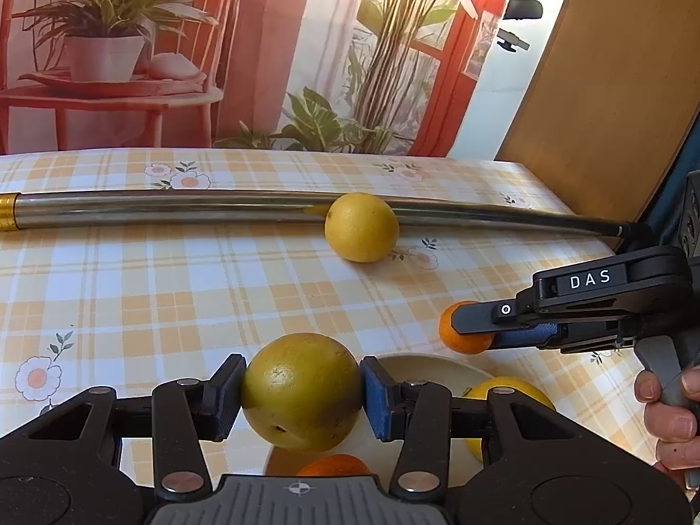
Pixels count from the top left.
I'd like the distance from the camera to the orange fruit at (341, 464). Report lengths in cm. 16.6 cm
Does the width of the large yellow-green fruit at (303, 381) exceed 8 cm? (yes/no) no
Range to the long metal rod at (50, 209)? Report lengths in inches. 10.5 in
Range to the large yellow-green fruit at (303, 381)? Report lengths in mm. 120 mm
